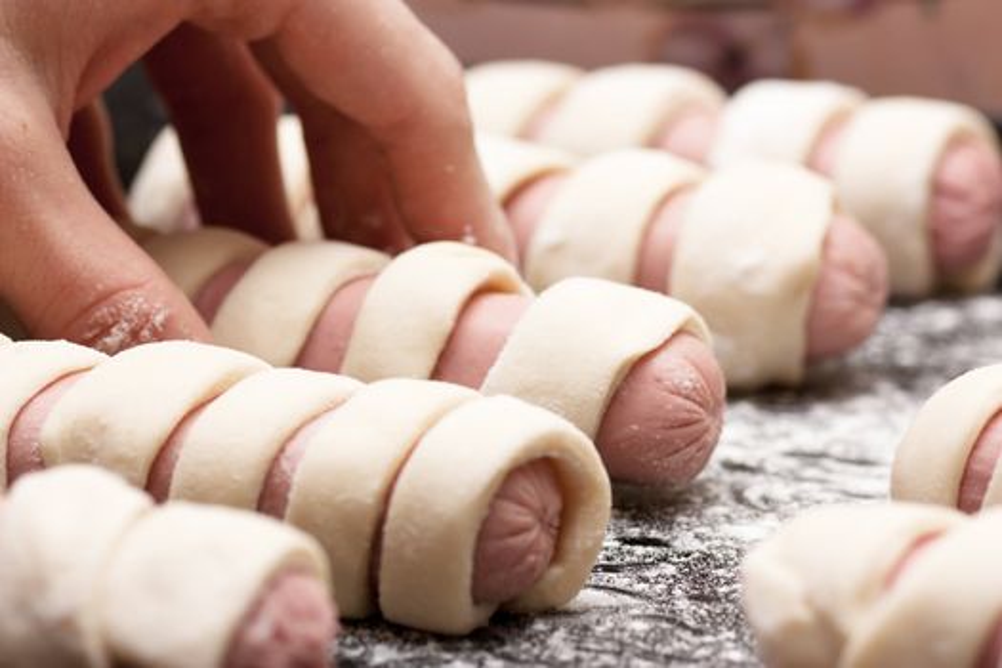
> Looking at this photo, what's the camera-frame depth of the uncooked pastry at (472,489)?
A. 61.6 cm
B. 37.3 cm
B
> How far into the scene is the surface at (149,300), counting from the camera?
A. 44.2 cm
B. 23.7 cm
A
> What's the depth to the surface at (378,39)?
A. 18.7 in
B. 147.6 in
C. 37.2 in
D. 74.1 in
A
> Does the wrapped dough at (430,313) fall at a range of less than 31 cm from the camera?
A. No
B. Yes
A
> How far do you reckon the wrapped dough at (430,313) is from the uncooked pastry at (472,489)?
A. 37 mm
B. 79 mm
B
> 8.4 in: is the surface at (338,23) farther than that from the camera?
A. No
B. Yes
B
